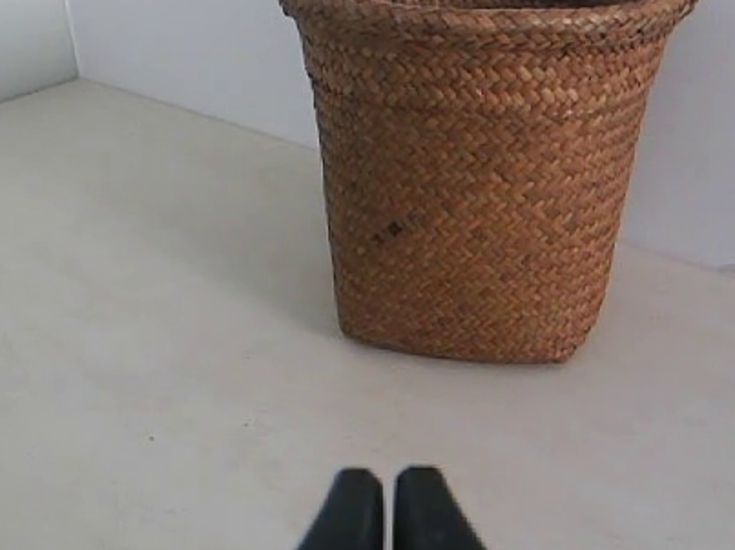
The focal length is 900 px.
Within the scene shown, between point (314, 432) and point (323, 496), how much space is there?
0.055 metres

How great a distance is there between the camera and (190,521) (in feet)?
1.595

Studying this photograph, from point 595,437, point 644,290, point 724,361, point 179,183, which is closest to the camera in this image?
point 595,437

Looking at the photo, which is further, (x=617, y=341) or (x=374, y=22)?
(x=617, y=341)

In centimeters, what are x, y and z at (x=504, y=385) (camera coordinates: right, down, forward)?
(9.0, 7.2, 58.5)

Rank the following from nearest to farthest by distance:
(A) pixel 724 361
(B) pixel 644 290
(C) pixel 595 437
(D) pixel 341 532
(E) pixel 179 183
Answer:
(D) pixel 341 532 → (C) pixel 595 437 → (A) pixel 724 361 → (B) pixel 644 290 → (E) pixel 179 183

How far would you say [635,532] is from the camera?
47.0 centimetres

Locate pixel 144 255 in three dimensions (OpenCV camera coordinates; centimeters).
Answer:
(-18.4, -1.6, 75.3)

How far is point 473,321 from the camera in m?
0.578

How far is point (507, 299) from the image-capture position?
565mm

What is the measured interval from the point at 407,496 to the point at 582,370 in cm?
51.0

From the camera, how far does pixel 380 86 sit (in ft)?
1.646

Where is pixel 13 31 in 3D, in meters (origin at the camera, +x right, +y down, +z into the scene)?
(-0.412, -0.284, 1.079)

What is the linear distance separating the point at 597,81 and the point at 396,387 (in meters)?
0.230

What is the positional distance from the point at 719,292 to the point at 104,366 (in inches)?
17.85

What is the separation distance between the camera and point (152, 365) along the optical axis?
61.4 centimetres

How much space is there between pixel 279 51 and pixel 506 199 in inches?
18.09

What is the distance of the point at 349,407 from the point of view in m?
0.570

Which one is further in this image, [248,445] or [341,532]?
[248,445]

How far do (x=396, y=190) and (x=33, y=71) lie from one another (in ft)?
2.437

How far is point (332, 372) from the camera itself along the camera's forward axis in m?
0.601

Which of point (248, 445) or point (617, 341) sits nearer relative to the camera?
point (248, 445)

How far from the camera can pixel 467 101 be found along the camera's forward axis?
19.20 inches
